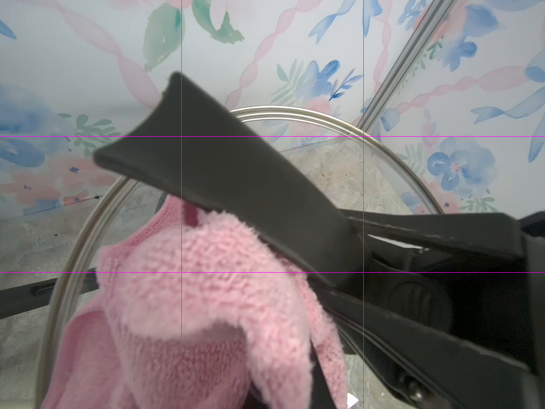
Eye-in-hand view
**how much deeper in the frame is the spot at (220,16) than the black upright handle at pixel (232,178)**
26.6cm

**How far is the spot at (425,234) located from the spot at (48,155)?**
50.6cm

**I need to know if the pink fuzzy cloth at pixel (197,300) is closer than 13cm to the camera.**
yes

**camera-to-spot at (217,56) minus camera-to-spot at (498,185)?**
-11.5cm

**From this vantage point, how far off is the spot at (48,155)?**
37.9cm

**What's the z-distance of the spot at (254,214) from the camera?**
7.7cm

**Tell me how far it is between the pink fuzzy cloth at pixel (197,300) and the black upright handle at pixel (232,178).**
3.6cm

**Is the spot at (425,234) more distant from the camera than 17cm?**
no

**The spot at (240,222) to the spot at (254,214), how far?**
0.6cm

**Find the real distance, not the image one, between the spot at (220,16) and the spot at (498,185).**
66.2cm

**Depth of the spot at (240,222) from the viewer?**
7.3cm

